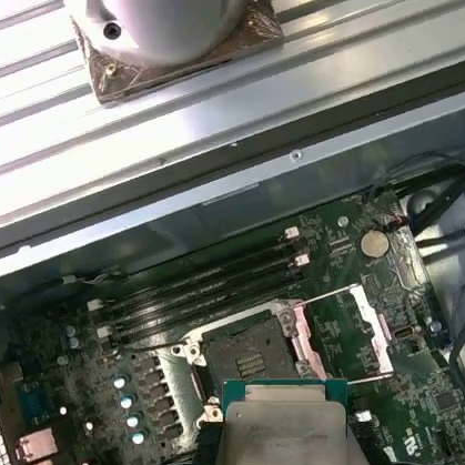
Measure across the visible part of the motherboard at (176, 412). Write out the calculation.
Real span ≈ 30.5 cm
Opposite edges: (19, 462), (445, 327)
Span in the image = √((445 − 19)² + (462 − 327)²) = 447 px
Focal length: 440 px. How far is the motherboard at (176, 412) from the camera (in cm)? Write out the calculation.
Distance from the camera = focal length × real span / span in the image = 440 × 30.5 / 447 = 30.0 cm
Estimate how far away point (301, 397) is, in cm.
15.9
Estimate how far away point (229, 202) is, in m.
0.233
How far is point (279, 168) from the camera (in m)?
0.176
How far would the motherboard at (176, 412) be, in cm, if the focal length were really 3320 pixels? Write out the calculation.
Distance from the camera = focal length × real span / span in the image = 3320 × 30.5 / 447 = 226.5 cm
